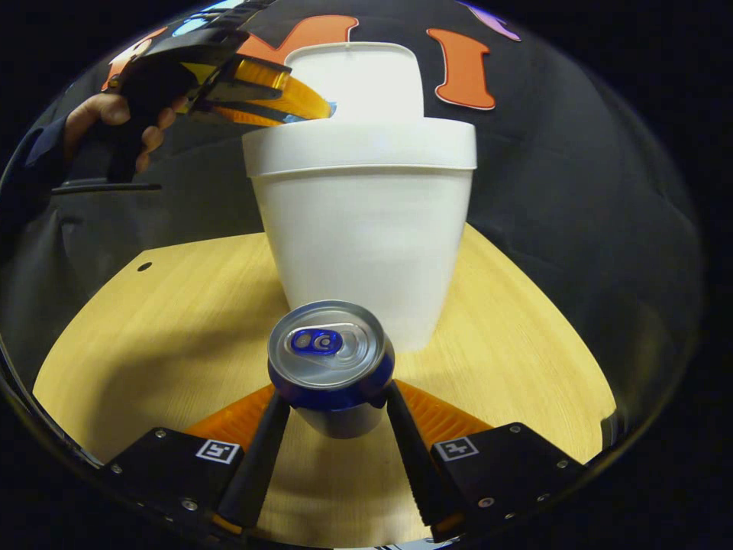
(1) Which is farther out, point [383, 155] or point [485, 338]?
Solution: Point [485, 338]
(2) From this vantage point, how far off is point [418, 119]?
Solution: About 5.1 in
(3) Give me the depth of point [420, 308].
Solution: About 9.4 in
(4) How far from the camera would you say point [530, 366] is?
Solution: About 9.6 in
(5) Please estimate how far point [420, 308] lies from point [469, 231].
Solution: About 17.3 in
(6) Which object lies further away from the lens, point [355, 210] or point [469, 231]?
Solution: Point [469, 231]
